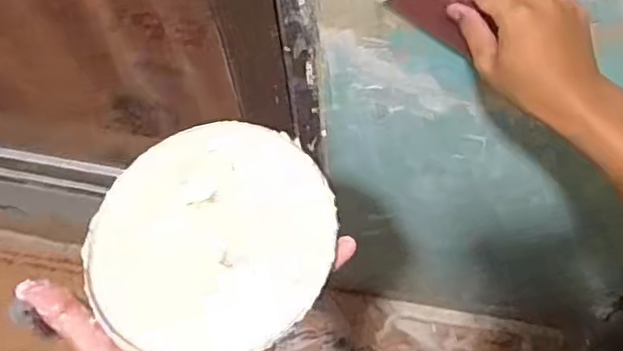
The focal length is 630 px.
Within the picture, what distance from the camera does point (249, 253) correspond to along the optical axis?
382 millimetres

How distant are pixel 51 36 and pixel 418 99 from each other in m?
0.92

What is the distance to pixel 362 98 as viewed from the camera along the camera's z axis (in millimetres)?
737

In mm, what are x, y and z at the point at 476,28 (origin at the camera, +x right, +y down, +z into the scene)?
(130, -116, 480)

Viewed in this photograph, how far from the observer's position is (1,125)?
1.25m

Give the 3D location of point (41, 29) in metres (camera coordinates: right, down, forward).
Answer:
(-0.530, -0.293, 1.283)

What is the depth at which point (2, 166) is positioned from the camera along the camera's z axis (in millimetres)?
1236

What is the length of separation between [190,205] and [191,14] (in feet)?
2.56

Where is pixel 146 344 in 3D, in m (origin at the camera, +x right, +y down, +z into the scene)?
(-0.089, 0.092, 0.363)

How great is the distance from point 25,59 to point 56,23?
0.10 meters

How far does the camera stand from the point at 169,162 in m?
0.41

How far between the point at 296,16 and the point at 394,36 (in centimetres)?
10.1

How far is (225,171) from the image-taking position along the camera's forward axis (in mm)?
409

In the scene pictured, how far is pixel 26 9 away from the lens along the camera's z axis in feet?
4.03

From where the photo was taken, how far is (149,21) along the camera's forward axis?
1165mm

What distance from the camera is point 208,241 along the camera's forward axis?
39.0 cm

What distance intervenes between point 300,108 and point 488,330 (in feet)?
2.72
